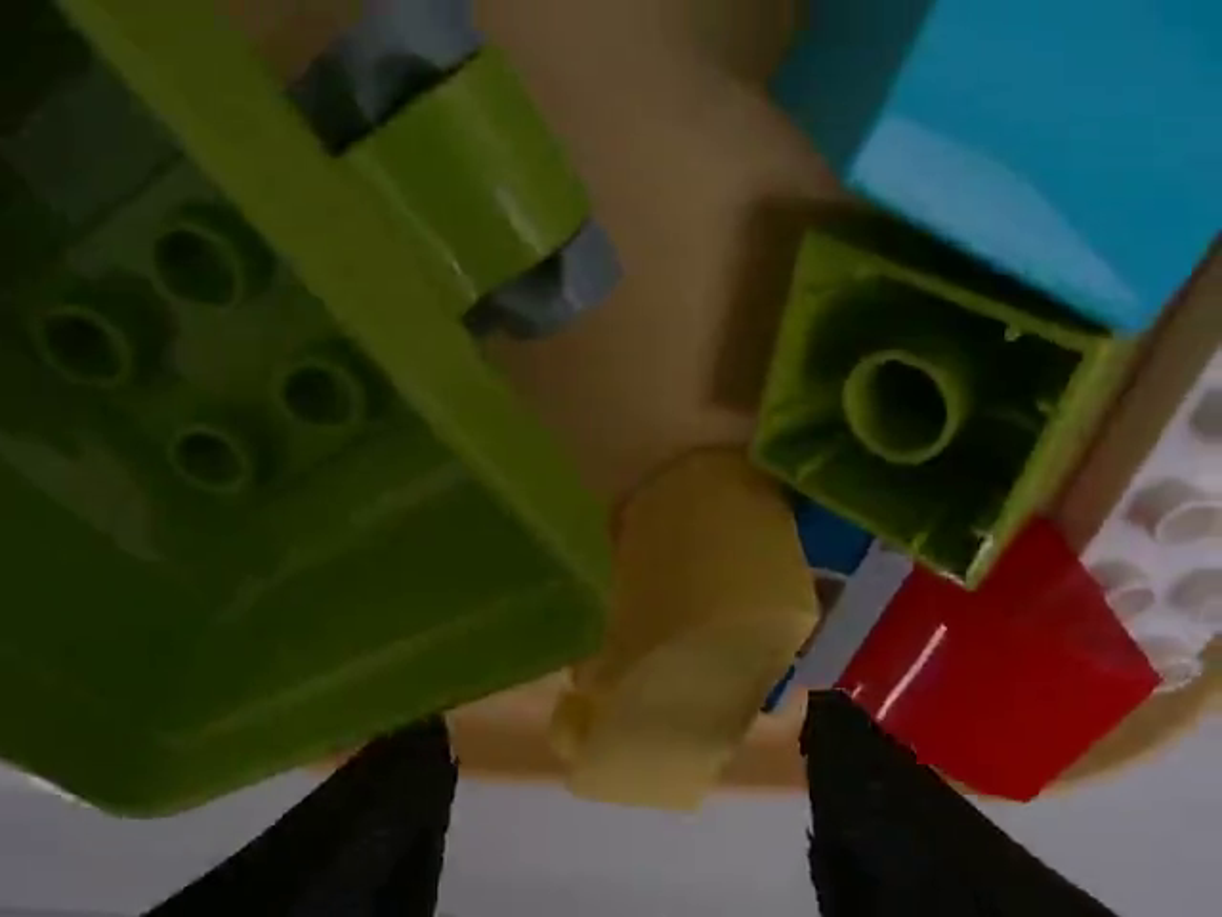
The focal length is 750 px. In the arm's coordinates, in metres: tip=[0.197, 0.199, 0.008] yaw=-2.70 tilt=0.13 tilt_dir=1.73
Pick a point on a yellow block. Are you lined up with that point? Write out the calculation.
Yellow block: pixel (692, 623)
Spot straight below the gripper: (632, 713)
Offset right in the image ~ 0.007 m
Offset up in the image ~ 0.015 m
Image right, in the arm's axes = (cos(yaw), sin(yaw)) = (cos(-2.70), sin(-2.70)) = (-0.904, -0.427)
Image up, in the arm's axes = (-sin(yaw), cos(yaw)) = (0.427, -0.904)
Move = offset right * image right + offset up * image up = 0.007 * (-0.904, -0.427) + 0.015 * (0.427, -0.904) = (0.000, -0.017) m
Goal = tip + move = (0.197, 0.199) + (0.000, -0.017) = (0.197, 0.182) m
Length of the move = sqrt(0.000**2 + (-0.017)**2) = 0.017 m
Lined up (within 0.02 m)? 0.017 < 0.02, so yes
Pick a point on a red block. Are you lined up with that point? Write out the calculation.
Red block: pixel (1014, 658)
Spot straight below the gripper: (632, 713)
Offset right in the image ~ 0.053 m
Offset up in the image ~ 0.002 m
Image right, in the arm's axes = (cos(yaw), sin(yaw)) = (cos(-2.70), sin(-2.70)) = (-0.904, -0.427)
Image up, in the arm's axes = (-sin(yaw), cos(yaw)) = (0.427, -0.904)
Move = offset right * image right + offset up * image up = 0.053 * (-0.904, -0.427) + 0.002 * (0.427, -0.904) = (-0.047, -0.024) m
Goal = tip + move = (0.197, 0.199) + (-0.047, -0.024) = (0.150, 0.175) m
Length of the move = sqrt((-0.047)**2 + (-0.024)**2) = 0.053 m
Lined up (within 0.02 m)? 0.053 >= 0.02, so no
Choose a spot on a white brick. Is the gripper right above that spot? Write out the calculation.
White brick: pixel (1180, 507)
Spot straight below the gripper: (632, 713)
Offset right in the image ~ 0.079 m
Offset up in the image ~ 0.017 m
Image right, in the arm's axes = (cos(yaw), sin(yaw)) = (cos(-2.70), sin(-2.70)) = (-0.904, -0.427)
Image up, in the arm's axes = (-sin(yaw), cos(yaw)) = (0.427, -0.904)
Move = offset right * image right + offset up * image up = 0.079 * (-0.904, -0.427) + 0.017 * (0.427, -0.904) = (-0.064, -0.049) m
Goal = tip + move = (0.197, 0.199) + (-0.064, -0.049) = (0.133, 0.150) m
Length of the move = sqrt((-0.064)**2 + (-0.049)**2) = 0.081 m
Lined up (within 0.02 m)? 0.081 >= 0.02, so no
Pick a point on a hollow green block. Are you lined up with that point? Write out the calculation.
Hollow green block: pixel (917, 409)
Spot straight below the gripper: (632, 713)
Offset right in the image ~ 0.033 m
Offset up in the image ~ 0.039 m
Image right, in the arm's axes = (cos(yaw), sin(yaw)) = (cos(-2.70), sin(-2.70)) = (-0.904, -0.427)
Image up, in the arm's axes = (-sin(yaw), cos(yaw)) = (0.427, -0.904)
Move = offset right * image right + offset up * image up = 0.033 * (-0.904, -0.427) + 0.039 * (0.427, -0.904) = (-0.013, -0.049) m
Goal = tip + move = (0.197, 0.199) + (-0.013, -0.049) = (0.184, 0.150) m
Length of the move = sqrt((-0.013)**2 + (-0.049)**2) = 0.051 m
Lined up (within 0.02 m)? 0.051 >= 0.02, so no
